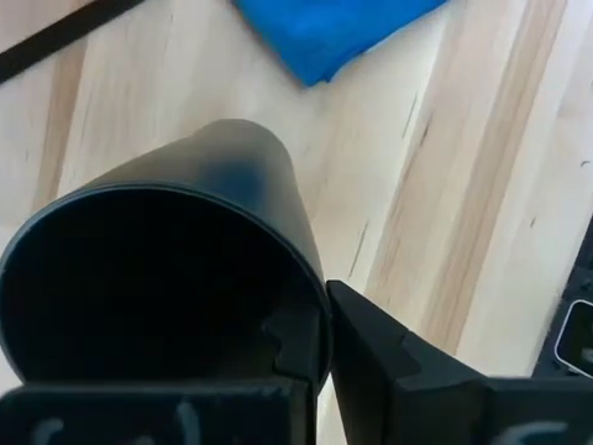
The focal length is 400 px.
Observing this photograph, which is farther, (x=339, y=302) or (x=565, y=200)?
(x=565, y=200)

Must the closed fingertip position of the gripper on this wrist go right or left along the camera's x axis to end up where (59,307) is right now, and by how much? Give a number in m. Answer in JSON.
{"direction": "left", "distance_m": 0.070}

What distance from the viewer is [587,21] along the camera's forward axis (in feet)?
0.796

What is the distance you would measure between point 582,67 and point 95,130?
0.284 m

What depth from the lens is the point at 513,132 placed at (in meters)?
0.246

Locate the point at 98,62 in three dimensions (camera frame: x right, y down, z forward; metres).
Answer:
(-0.098, -0.079, 0.194)

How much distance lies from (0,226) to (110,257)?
109 mm

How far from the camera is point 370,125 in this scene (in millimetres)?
227

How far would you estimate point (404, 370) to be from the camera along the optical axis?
0.060 m

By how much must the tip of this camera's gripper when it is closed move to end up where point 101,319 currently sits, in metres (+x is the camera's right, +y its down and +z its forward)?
(-0.065, 0.009, 0.007)

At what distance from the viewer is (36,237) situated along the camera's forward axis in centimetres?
8.8

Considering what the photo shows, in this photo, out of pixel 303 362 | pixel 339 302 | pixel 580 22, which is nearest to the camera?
pixel 303 362

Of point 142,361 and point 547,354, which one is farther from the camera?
point 547,354

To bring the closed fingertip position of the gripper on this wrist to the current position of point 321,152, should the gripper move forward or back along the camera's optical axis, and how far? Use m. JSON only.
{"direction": "forward", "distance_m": 0.114}

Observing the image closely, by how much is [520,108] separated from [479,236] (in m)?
0.081

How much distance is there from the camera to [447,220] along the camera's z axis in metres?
0.247

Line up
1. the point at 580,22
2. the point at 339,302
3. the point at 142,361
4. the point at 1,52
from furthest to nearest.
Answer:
the point at 580,22 > the point at 1,52 > the point at 142,361 > the point at 339,302

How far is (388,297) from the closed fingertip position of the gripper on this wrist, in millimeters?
150

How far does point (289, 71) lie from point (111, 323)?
154 millimetres

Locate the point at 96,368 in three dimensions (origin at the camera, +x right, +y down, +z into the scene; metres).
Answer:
(-0.053, 0.039, 0.104)

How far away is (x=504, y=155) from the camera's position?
0.247 m

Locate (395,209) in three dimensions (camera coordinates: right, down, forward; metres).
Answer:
(0.059, -0.008, 0.239)

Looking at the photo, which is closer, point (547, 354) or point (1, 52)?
point (1, 52)

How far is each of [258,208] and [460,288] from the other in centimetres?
21.0

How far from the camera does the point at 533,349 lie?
10.95 inches

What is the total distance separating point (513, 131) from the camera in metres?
0.246

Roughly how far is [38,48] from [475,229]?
0.259 m
